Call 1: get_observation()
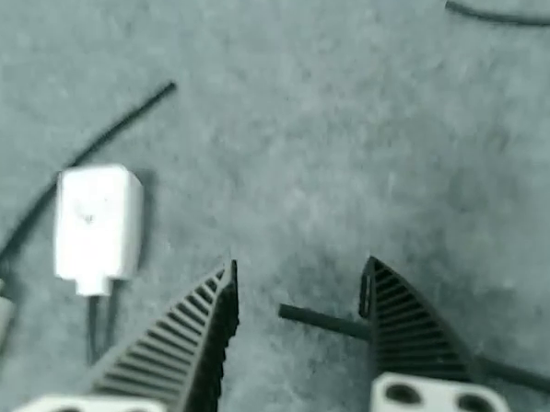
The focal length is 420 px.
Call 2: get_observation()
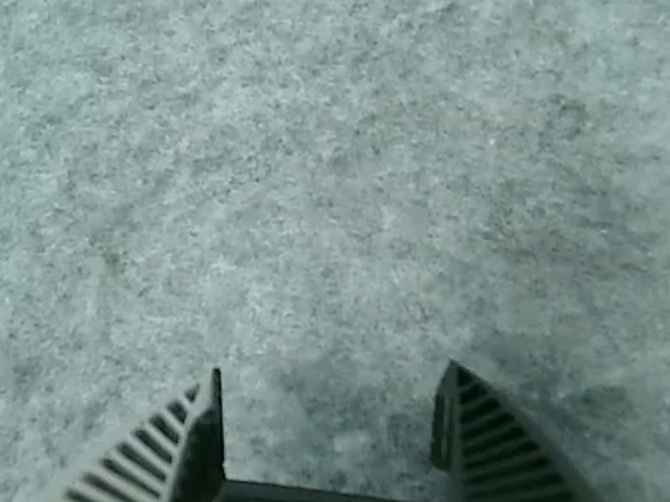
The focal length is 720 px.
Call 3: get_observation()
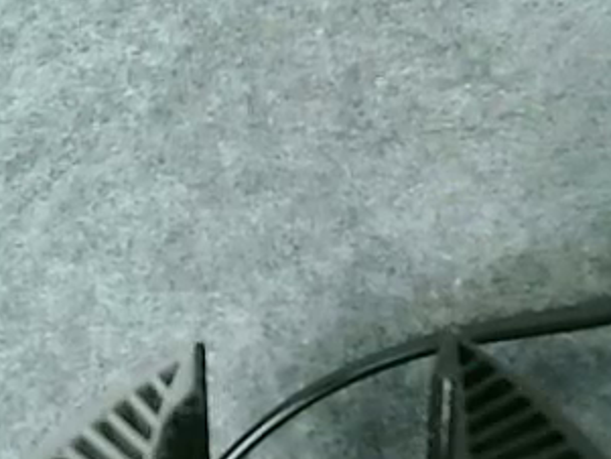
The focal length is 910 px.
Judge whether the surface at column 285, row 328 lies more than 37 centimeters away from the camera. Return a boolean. false
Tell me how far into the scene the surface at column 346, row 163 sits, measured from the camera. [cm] The camera is 19.3 centimeters from the surface at column 346, row 163.
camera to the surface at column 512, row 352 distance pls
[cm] About 16.8 centimeters.
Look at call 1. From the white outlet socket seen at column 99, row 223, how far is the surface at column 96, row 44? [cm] My estimate is 12.0 centimeters.
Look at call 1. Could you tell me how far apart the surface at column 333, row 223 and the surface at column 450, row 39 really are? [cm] Close to 12.3 centimeters.
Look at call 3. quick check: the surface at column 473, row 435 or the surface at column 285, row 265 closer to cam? Closer: the surface at column 473, row 435
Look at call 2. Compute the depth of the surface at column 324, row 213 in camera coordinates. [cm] Maybe 18.9 centimeters.
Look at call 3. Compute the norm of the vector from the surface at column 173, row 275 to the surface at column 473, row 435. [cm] Looks like 9.7 centimeters.
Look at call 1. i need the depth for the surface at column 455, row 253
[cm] It's 18.1 centimeters away.
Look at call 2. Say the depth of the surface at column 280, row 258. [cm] Around 18.4 centimeters.
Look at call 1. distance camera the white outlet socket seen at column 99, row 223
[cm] I'd say 17.9 centimeters.
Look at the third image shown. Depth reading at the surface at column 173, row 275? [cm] About 19.2 centimeters from the camera.
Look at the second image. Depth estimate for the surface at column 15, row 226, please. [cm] It's about 19.2 centimeters away.
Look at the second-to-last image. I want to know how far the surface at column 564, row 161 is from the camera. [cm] Estimated at 19.2 centimeters.
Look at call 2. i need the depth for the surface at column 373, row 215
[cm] Looks like 18.8 centimeters.
